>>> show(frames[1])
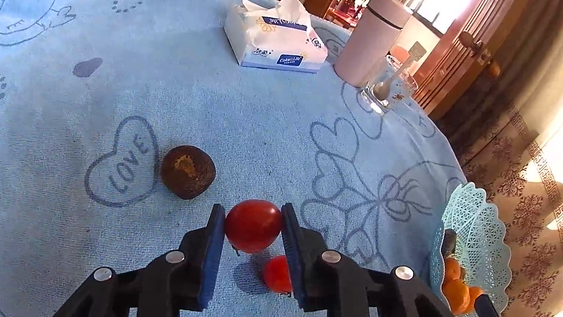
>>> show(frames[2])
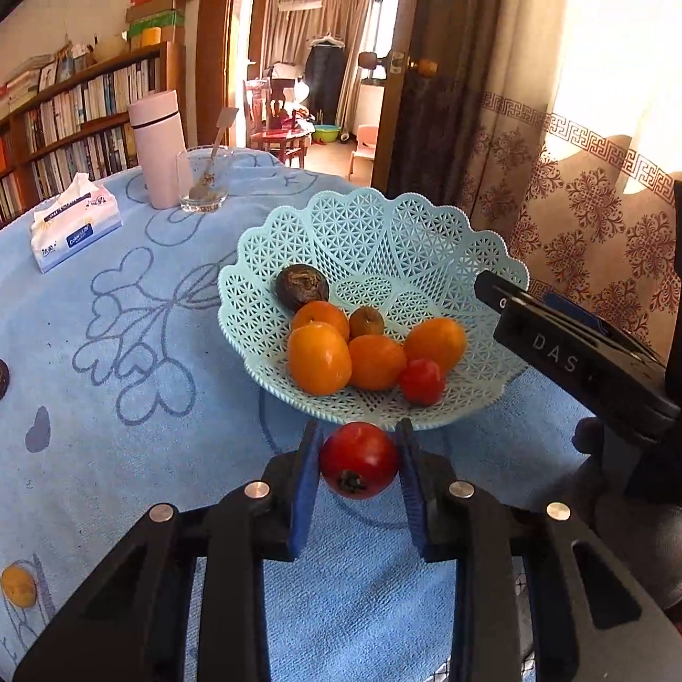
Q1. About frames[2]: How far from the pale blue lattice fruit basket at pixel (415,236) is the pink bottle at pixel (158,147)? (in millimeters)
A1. 324 mm

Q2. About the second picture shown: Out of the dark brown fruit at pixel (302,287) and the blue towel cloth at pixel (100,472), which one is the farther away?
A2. the dark brown fruit

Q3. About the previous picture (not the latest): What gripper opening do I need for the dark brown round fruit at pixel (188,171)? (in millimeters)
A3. 39 mm

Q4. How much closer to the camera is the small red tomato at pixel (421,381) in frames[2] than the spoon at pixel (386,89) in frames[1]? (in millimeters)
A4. 159 mm

